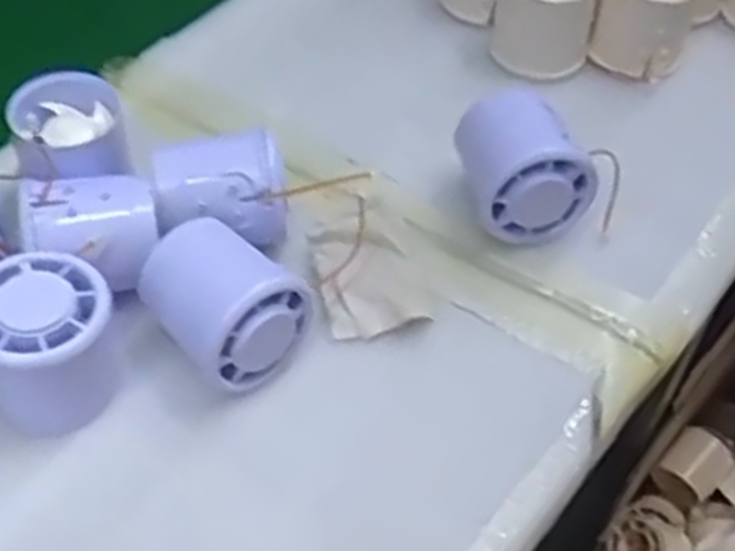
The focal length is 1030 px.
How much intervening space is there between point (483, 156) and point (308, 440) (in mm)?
173

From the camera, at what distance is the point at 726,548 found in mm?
906

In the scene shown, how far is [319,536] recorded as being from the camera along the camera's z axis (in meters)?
0.43

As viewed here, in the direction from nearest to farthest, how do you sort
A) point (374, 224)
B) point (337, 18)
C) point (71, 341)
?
point (71, 341) → point (374, 224) → point (337, 18)

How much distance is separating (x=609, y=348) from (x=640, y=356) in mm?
15

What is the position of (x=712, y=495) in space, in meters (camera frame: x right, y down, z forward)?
(0.319, 0.204, 0.973)

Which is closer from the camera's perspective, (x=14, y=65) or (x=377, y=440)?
(x=377, y=440)

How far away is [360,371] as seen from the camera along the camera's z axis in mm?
456

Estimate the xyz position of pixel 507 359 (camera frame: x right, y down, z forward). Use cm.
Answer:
(6.3, 3.8, 46.6)

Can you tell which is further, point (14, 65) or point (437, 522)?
point (14, 65)

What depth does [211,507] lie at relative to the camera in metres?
0.43

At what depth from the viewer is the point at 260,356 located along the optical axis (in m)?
0.43

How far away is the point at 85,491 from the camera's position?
42.3cm

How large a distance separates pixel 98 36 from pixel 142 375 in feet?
4.80

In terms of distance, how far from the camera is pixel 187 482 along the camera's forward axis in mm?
433

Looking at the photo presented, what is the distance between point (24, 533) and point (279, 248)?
0.563 ft

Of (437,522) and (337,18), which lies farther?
(337,18)

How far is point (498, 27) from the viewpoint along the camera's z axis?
62.1cm

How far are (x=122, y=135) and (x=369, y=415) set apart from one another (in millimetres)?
178

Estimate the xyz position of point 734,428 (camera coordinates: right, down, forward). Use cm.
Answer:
(37.4, 15.7, 107.3)

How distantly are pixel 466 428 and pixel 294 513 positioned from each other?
82 mm

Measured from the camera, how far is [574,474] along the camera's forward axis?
431 millimetres

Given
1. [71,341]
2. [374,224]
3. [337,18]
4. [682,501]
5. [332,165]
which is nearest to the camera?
[71,341]
